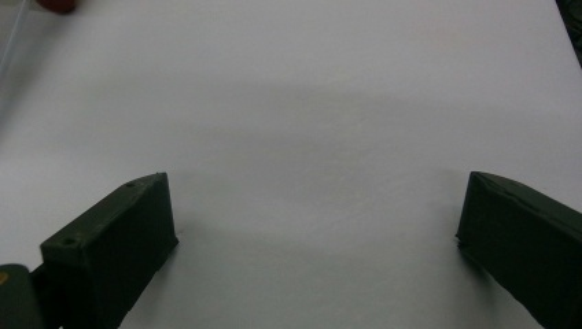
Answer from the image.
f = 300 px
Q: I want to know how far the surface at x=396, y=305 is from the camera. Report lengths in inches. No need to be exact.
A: I'd estimate 3 inches.
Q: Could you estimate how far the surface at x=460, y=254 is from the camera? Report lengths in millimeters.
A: Looks like 91 millimeters.
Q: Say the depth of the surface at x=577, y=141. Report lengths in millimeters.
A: Roughly 125 millimeters from the viewpoint.
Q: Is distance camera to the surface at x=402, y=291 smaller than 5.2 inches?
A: yes
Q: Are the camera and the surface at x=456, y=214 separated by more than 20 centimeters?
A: no
